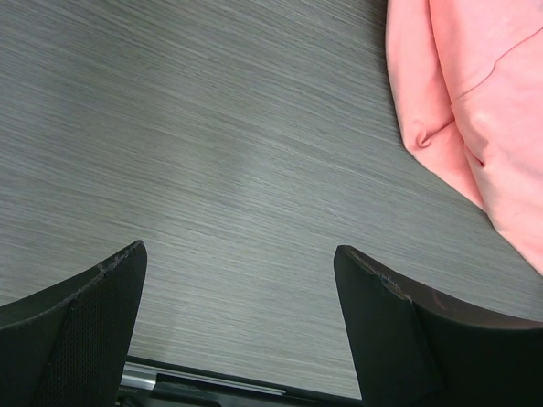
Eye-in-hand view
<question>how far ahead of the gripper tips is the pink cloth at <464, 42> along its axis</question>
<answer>Approximately 20.2cm.</answer>
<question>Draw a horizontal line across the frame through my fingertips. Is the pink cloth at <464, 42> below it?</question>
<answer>No.</answer>
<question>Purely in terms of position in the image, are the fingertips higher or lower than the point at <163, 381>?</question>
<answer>Higher.</answer>
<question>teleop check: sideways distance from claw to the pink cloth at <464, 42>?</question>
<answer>17.8cm to the right.</answer>
